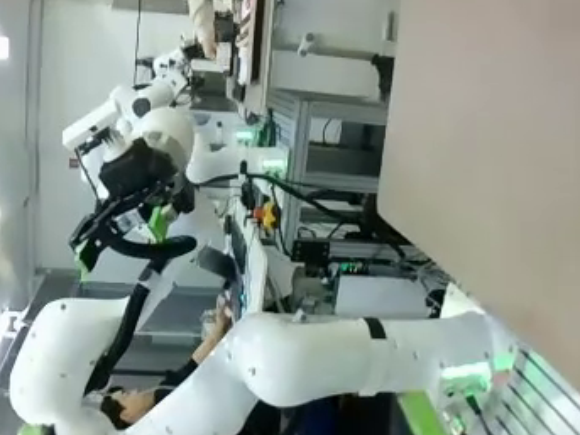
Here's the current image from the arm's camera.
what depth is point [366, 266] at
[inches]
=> About 95.6 inches
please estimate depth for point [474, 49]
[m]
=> About 0.737 metres
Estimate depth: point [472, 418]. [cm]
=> About 86.4 centimetres
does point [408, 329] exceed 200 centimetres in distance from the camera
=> Nope
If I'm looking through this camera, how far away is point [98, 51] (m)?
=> About 4.908 metres
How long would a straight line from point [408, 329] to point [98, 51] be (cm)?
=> About 467.4 centimetres
